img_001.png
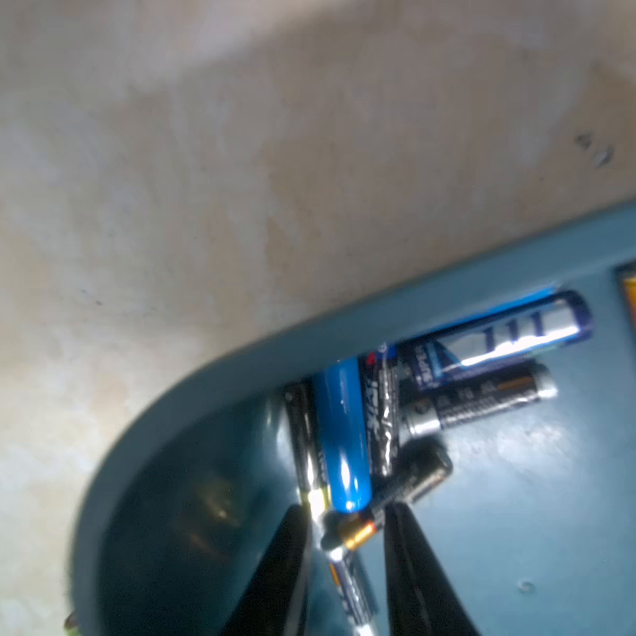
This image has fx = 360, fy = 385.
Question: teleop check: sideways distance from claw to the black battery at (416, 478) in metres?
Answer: Right 0.019 meters

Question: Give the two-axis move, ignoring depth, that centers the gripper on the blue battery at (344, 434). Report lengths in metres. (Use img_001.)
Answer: Left 0.003 meters, up 0.015 meters

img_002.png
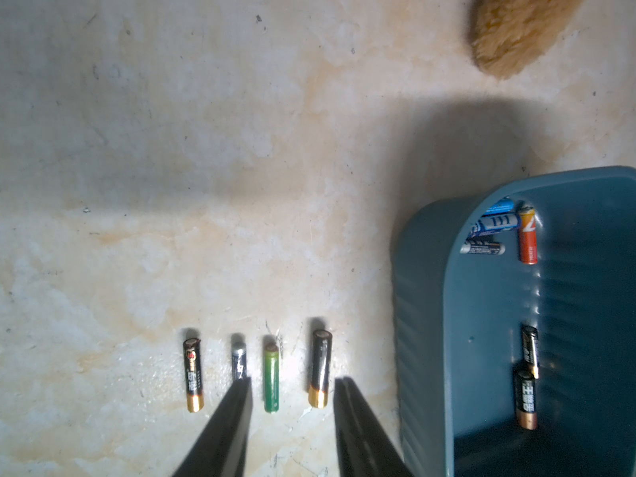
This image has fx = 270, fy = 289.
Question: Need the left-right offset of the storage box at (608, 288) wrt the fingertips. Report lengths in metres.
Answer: Right 0.225 meters

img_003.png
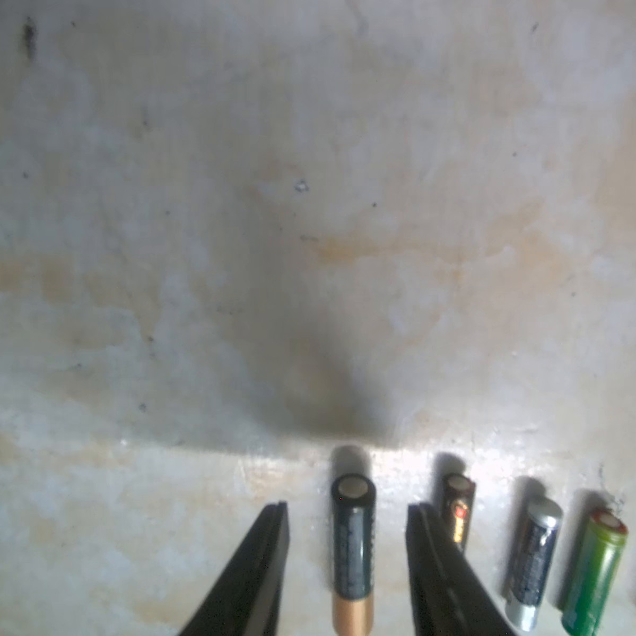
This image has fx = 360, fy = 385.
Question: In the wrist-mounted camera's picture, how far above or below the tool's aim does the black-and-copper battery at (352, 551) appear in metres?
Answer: Down 0.016 meters

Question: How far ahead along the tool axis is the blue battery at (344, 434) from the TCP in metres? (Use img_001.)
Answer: 0.014 meters

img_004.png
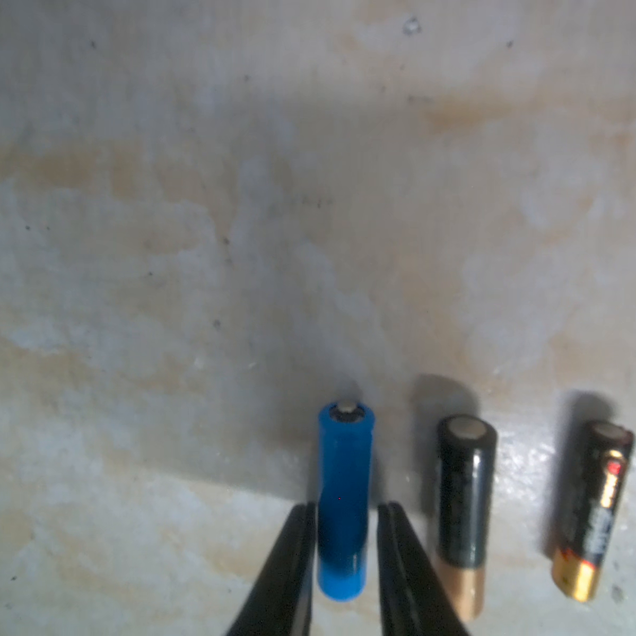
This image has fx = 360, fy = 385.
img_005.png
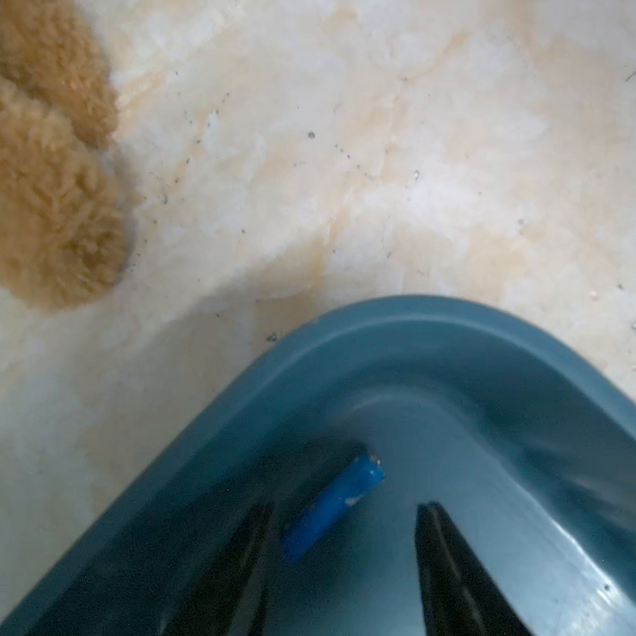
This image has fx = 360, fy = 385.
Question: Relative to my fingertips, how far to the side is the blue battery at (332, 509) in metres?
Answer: Left 0.008 meters

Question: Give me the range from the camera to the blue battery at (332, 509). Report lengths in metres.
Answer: 0.121 meters

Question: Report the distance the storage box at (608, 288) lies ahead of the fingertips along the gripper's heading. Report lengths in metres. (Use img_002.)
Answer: 0.095 meters

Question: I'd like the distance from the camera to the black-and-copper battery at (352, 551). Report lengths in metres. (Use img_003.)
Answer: 0.105 meters

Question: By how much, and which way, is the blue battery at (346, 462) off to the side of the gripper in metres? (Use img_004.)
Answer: Left 0.002 meters

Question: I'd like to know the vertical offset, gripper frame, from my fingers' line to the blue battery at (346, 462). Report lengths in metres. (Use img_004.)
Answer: Up 0.021 meters

